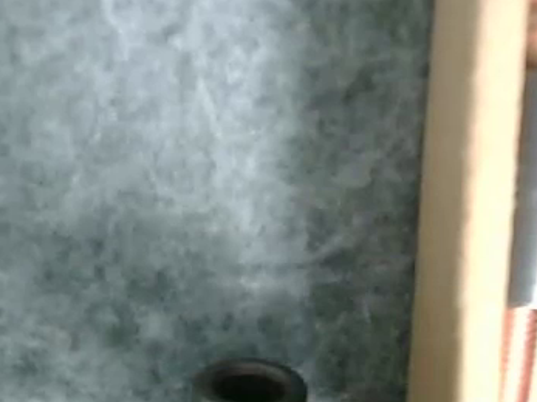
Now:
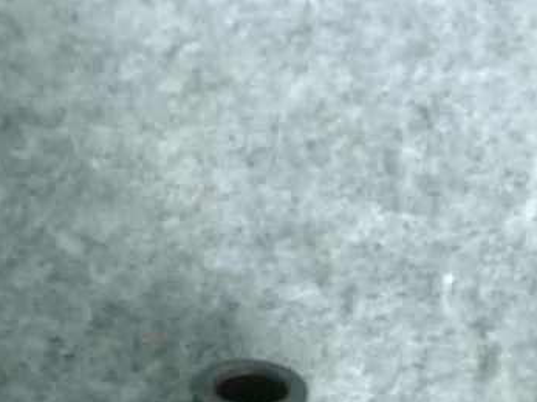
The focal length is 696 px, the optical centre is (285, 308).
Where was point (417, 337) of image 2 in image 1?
[115, 73]
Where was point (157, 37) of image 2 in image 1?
out of view
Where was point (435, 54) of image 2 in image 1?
out of view
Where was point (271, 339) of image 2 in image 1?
out of view
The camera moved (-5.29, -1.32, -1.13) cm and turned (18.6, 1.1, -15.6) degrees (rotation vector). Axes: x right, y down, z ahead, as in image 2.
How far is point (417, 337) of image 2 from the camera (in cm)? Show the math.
Match in image 1: (115, 73)
Lens distortion: small
Without the rotation = (115, 73) rotated by (-18.6, -1.1, 15.6) degrees = (148, 268)
Parallax in x = 148 - 417 = -269 px
Pixels from centre = 148 - 285 = -137 px
Depth = (focal length * move right - pixels from centre * move ahead) / parallax = (696 * (-5.29) - (-137) * (-1.13)) / (-269) = (-3681.84 - 154.81) / (-269) = -3836.65 / (-269) = 14.3 cm
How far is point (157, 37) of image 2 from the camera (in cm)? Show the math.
Match in image 1: out of view, so can't triangulate
Depth ≈ 15.6 cm
